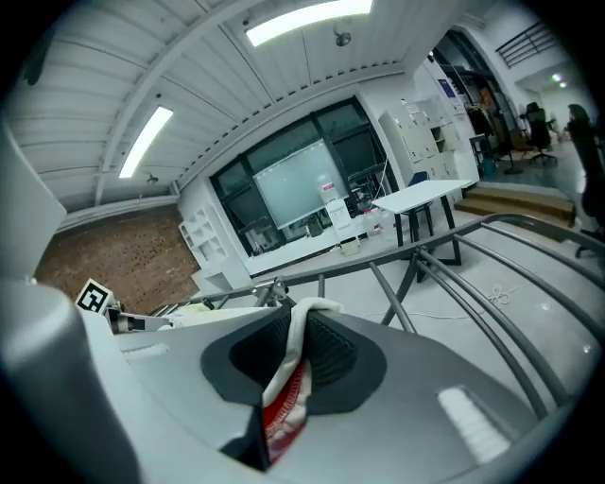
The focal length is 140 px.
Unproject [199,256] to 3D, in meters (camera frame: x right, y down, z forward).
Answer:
(-2.372, 0.464, 2.886)

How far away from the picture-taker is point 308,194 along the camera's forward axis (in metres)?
2.682

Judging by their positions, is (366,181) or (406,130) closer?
(406,130)

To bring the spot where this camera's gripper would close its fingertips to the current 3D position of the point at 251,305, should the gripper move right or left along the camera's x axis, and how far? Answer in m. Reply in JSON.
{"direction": "left", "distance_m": 0.737}

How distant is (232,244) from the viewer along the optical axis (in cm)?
281.4

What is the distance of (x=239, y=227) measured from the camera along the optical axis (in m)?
3.103

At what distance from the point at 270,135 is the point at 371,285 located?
9.984 feet

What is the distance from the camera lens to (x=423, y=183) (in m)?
1.095

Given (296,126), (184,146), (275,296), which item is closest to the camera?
(275,296)

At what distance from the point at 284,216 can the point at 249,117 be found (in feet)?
6.478

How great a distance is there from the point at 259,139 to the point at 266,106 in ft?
2.172

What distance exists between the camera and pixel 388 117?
150.4 cm

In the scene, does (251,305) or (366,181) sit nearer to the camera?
(251,305)

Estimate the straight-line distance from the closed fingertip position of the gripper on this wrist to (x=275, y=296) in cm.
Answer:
22.5

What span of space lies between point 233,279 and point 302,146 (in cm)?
287.9

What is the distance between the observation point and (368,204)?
8.369 feet

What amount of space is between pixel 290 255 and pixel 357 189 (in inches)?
71.30

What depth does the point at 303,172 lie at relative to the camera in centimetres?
257.8

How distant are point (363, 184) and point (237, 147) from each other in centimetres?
252.1

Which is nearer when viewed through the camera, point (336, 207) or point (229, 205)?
point (336, 207)

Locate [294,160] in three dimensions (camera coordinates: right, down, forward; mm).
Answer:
(-135, -1478, 2536)

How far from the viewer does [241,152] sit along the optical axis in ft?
8.432

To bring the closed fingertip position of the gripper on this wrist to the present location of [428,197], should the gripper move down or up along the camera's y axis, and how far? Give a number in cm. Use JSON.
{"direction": "up", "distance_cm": 32.8}

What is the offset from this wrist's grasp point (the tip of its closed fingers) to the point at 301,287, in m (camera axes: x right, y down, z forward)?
(0.001, 0.642, 1.754)

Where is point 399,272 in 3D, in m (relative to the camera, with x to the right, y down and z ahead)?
(0.992, 0.365, 1.249)

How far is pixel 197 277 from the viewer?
2480 millimetres

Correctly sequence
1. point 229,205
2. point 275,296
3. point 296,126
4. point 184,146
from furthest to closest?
point 229,205, point 296,126, point 184,146, point 275,296
